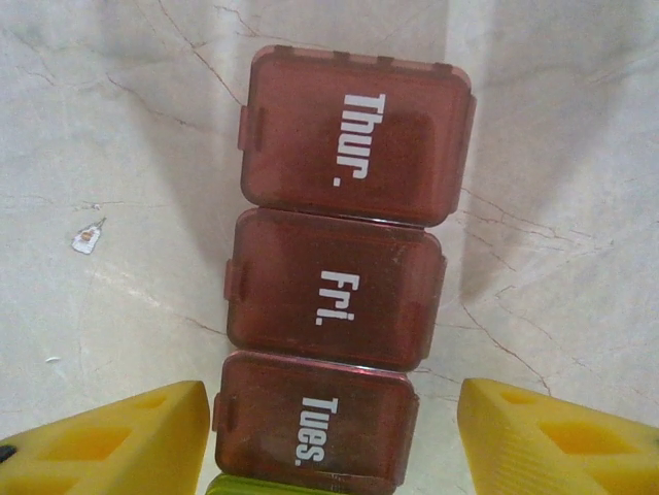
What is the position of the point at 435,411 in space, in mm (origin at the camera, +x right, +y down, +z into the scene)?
(28, 41, 102)

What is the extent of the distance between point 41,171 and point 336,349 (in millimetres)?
84

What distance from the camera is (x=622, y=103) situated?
88 mm

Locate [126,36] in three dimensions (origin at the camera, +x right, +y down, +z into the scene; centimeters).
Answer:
(-4.5, -4.8, 9.1)

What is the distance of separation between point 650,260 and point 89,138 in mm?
135

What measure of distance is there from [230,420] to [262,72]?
62 millimetres

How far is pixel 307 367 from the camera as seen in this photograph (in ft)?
0.24

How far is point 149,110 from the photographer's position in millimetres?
94

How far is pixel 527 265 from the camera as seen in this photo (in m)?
0.10

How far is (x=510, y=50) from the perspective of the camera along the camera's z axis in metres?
0.09

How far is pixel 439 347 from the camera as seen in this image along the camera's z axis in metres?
0.10

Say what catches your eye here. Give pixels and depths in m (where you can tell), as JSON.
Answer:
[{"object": "green end box", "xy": [270, 487]}, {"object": "pill strip", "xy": [339, 294], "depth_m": 0.070}]

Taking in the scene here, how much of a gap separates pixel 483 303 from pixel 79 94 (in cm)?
10.8

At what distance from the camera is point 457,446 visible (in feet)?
0.34

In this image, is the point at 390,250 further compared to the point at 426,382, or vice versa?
the point at 426,382

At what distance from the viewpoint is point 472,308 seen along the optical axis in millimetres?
97

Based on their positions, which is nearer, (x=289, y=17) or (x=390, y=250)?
(x=390, y=250)

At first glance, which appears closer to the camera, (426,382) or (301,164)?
(301,164)
